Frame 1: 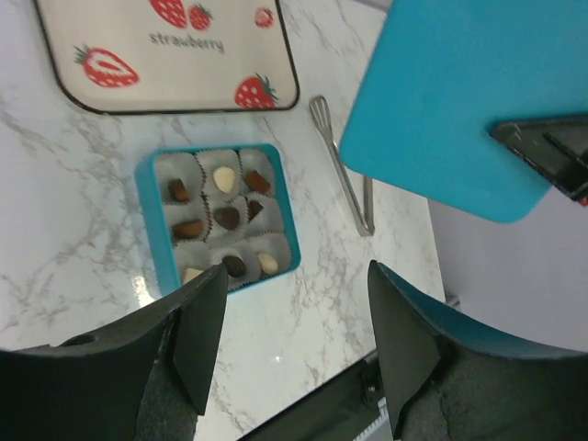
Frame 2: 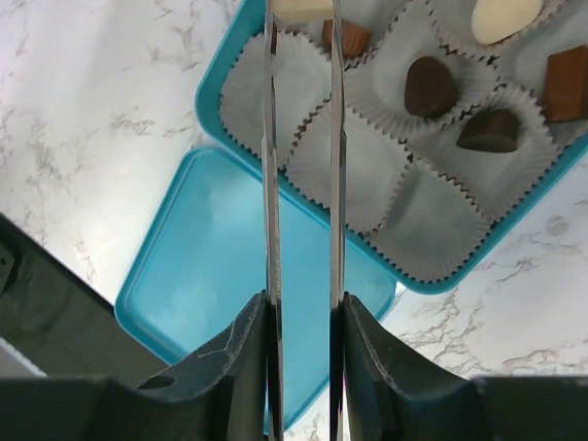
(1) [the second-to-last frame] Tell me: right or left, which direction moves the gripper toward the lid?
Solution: right
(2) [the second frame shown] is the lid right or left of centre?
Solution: left
